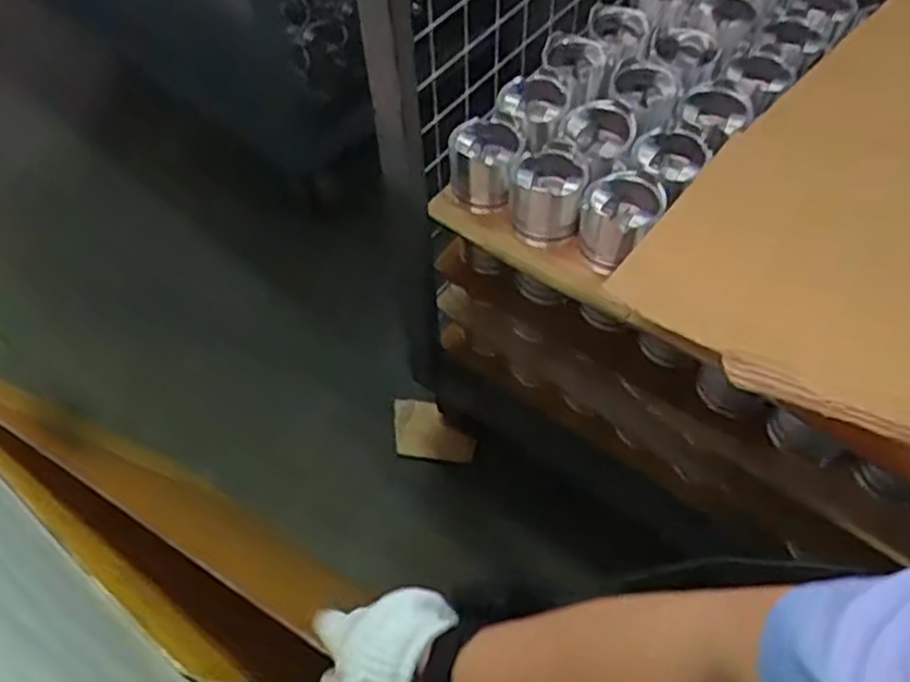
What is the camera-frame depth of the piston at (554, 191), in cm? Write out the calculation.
Opposite edges: (546, 147), (546, 246)
Actual size across the line of sight ≈ 11.9 cm
Apparent size = 246 − 147 = 99 px
Focal length ≈ 770 px
Depth = focal length × actual size / apparent size = 770 × 11.9 / 99 = 92.6 cm
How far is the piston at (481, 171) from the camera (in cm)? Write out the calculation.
Opposite edges: (486, 117), (486, 214)
Actual size across the line of sight ≈ 11.9 cm
Apparent size = 214 − 117 = 97 px
Depth = focal length × actual size / apparent size = 770 × 11.9 / 97 = 94.5 cm
